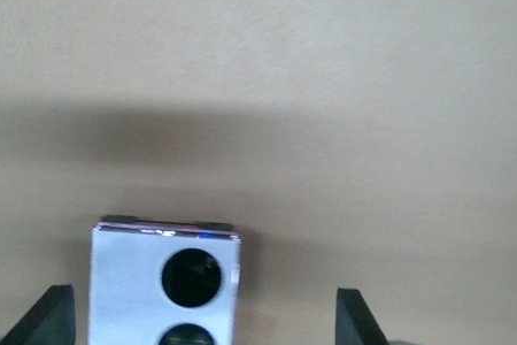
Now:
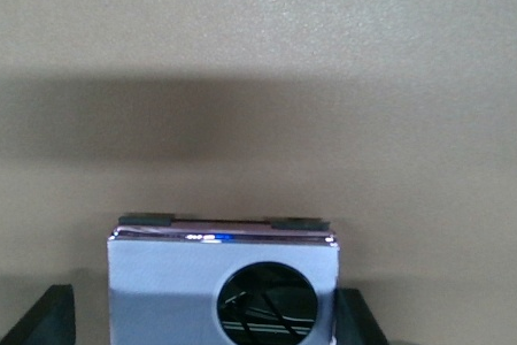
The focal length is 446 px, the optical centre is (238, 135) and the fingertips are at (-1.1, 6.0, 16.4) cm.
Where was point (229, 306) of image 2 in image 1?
[168, 276]
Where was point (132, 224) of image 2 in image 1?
[110, 221]
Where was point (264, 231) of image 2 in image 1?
[193, 230]
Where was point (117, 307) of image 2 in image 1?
[96, 275]
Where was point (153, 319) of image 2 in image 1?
[118, 283]
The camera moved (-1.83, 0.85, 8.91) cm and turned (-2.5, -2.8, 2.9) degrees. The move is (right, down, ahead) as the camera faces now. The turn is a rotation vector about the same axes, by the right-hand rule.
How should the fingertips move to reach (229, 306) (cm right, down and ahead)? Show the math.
In image 1: (168, 276)
Lens distortion: small
Corrected for the turn = (168, 276) rotated by (2.5, 2.8, -2.9) degrees = (198, 257)
Shift in y = 257 − 306 = -49 px
Pixels from centre = 257 − 135 = 122 px
Depth = (focal length × move down − pixels from centre × move ahead) ÷ shift = (446 × 0.85 − 122 × 8.91) ÷ (-49) = (379.1 − 1087.02) ÷ (-49) = -707.92 ÷ (-49) = 14.4 cm
Right of the camera = (x − centre x) × depth ÷ focal length = (229 − 238) × 14.4 ÷ 446 = -0.3 cm
Down from the camera = (y − centre y) × depth ÷ focal length = (306 − 135) × 14.4 ÷ 446 = 5.5 cm
From the fingertips = (right, down, depth) − fingertips = (-0.3, 5.5, 14.4) − (-1.1, 6.0, 16.4) = (0.8, -0.5, -2.0) cm
Between the fingers? yes
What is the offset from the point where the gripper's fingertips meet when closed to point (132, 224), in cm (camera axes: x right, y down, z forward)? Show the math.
In image 1: (110, 221)
Lens distortion: small
Corrected for the turn = (110, 221) rotated by (2.5, 2.8, -2.9) degrees = (138, 206)
Shift in y = 206 − 224 = -18 px
Pixels from centre = 206 − 135 = 71 px
Depth = (focal length × move down − pixels from centre × move ahead) ÷ shift = (446 × 0.85 − 71 × 8.91) ÷ (-18) = (379.1 − 632.61) ÷ (-18) = -253.51 ÷ (-18) = 14.1 cm
Right of the camera = (x − centre x) × depth ÷ focal length = (132 − 238) × 14.1 ÷ 446 = -3.4 cm
Down from the camera = (y − centre y) × depth ÷ focal length = (224 − 135) × 14.1 ÷ 446 = 2.8 cm
From the fingertips = (right, down, depth) − fingertips = (-3.4, 2.8, 14.1) − (-1.1, 6.0, 16.4) = (-2.3, -3.2, -2.3) cm
Between the fingers? no
